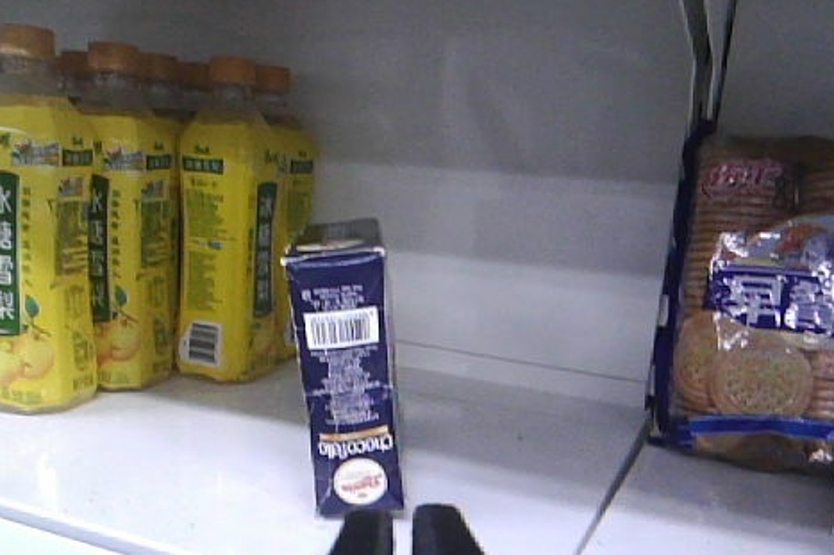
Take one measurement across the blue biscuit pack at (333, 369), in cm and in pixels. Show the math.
True size ≈ 3.9 cm
Edges: (301, 373), (391, 362)
Size in pixels = √((391 − 301)² + (373 − 362)²) = 91 px
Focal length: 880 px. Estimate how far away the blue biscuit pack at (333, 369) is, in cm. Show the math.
Distance from the camera = focal length × true size / size in pixels = 880 × 3.9 / 91 = 37.7 cm
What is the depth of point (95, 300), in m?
0.549
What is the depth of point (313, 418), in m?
0.382
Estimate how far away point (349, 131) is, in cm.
67.4
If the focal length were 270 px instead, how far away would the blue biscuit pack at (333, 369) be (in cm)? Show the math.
Distance from the camera = focal length × true size / size in pixels = 270 × 3.9 / 91 = 11.6 cm
